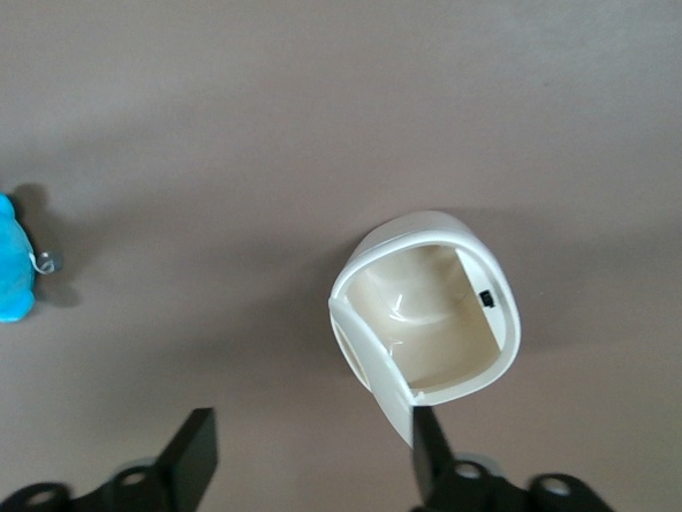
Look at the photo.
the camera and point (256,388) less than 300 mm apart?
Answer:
no
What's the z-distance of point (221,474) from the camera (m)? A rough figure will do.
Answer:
0.56 m
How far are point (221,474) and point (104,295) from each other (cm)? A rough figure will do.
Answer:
27 cm
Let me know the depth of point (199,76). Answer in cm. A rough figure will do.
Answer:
43 cm
